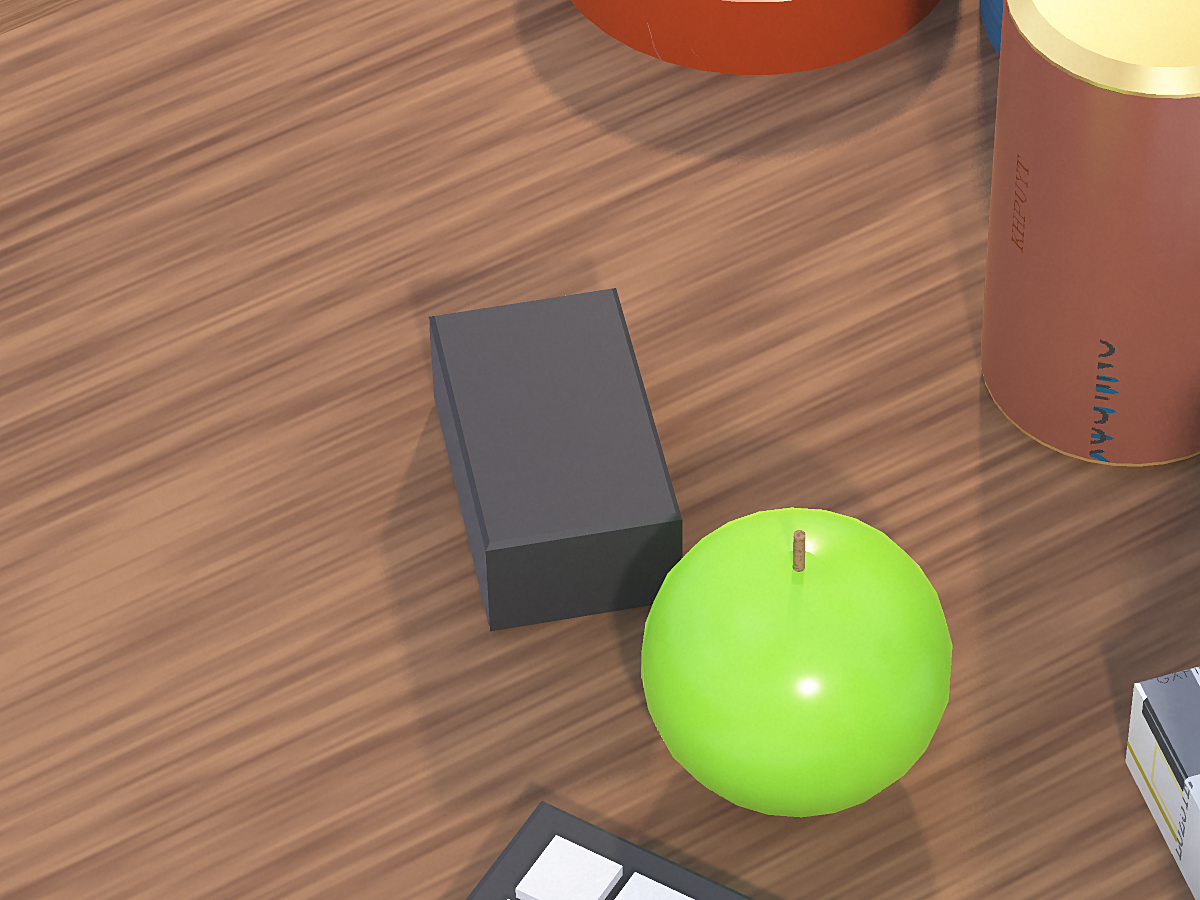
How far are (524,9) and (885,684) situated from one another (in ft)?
0.913

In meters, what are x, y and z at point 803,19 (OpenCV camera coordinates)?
(0.050, -0.106, 1.070)

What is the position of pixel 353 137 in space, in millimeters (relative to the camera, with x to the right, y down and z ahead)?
(-61, -77, 1070)

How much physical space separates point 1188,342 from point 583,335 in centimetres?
13.6

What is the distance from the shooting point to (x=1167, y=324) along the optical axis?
0.951 meters

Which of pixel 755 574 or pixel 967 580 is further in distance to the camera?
pixel 967 580

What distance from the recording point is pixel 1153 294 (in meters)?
0.944

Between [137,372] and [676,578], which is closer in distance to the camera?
[676,578]

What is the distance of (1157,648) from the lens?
0.954 m

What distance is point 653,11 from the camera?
3.531 ft

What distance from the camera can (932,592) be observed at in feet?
2.976

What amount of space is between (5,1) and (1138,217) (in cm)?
125.1

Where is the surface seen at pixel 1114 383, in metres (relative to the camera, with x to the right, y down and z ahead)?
(0.114, -0.015, 0.966)

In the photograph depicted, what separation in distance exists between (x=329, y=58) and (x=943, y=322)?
177mm

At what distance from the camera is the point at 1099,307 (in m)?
0.950

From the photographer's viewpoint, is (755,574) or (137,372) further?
(137,372)

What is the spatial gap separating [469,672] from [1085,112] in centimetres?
18.2

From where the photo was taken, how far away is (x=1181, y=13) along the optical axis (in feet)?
2.993

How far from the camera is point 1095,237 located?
93.6cm

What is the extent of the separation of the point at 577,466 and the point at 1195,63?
16.2 centimetres

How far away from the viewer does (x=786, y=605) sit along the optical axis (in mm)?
886
